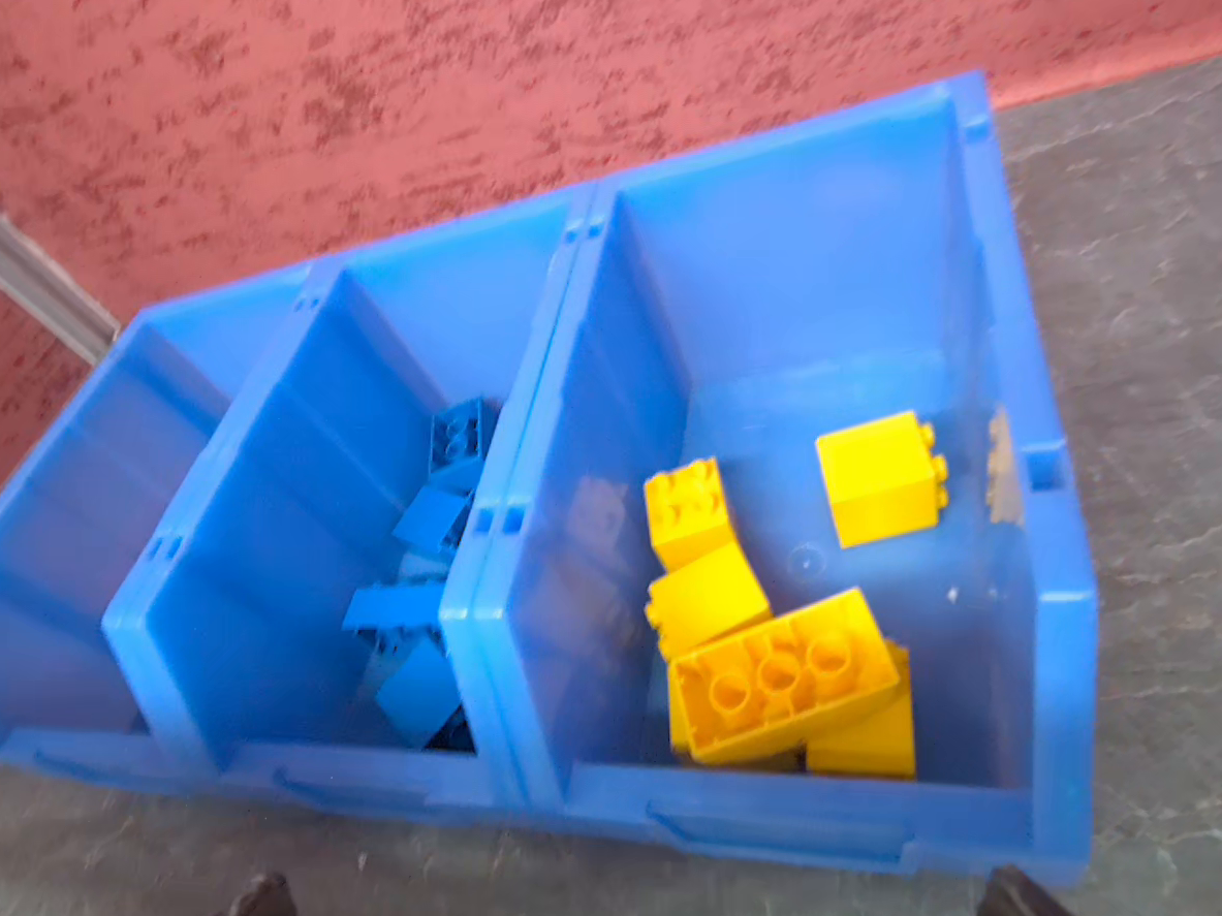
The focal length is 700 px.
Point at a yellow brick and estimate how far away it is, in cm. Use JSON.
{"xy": [710, 601], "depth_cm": 26.1}
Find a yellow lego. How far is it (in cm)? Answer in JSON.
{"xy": [881, 464], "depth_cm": 26.8}
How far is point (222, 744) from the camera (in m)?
0.27
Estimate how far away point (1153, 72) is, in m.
0.38
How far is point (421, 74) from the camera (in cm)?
48.8
